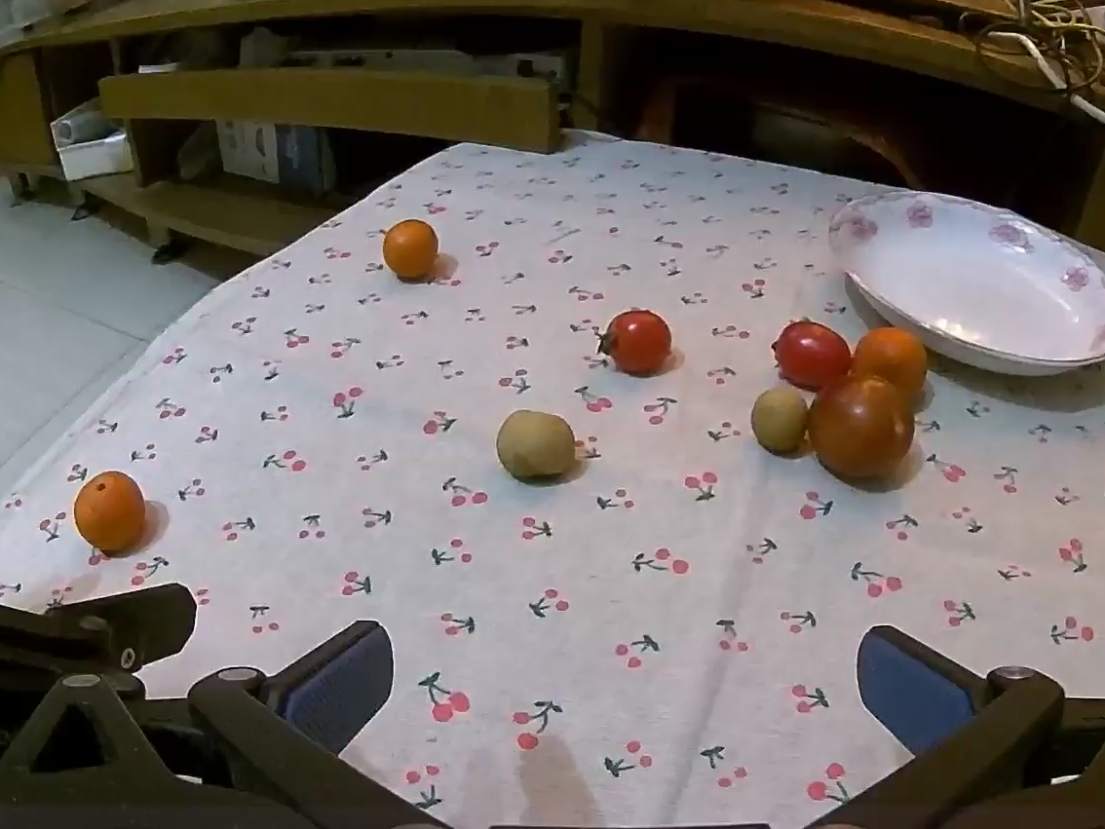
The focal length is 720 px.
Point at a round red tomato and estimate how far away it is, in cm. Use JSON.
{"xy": [636, 338], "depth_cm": 31.8}
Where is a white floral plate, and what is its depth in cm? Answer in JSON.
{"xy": [999, 294], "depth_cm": 38.7}
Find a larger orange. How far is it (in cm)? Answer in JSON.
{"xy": [111, 509], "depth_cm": 22.0}
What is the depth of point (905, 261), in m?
0.402
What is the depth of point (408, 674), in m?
0.212
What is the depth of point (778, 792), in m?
0.189
